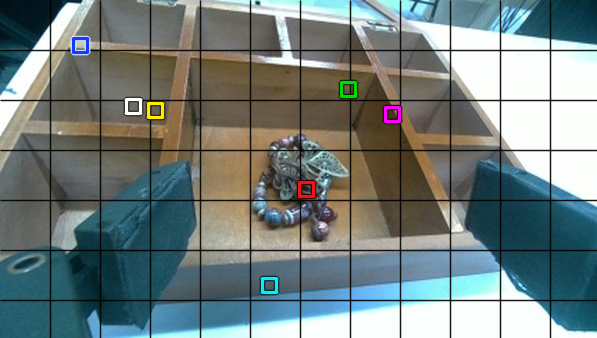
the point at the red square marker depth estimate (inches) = 7.0
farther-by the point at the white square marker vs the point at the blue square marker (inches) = 1.3
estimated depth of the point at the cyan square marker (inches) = 5.7
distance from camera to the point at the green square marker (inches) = 8.4
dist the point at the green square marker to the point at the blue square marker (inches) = 6.4
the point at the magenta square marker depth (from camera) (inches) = 7.3
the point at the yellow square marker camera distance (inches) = 8.1
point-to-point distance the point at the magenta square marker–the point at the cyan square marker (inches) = 4.7
